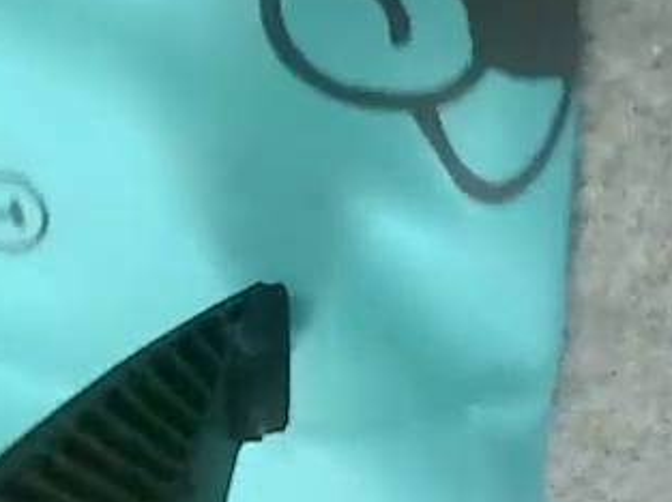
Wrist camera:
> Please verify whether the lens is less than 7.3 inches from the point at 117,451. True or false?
true
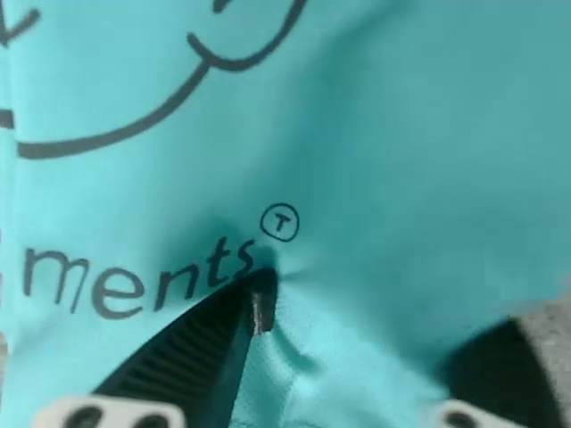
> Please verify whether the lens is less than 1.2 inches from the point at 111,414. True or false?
false
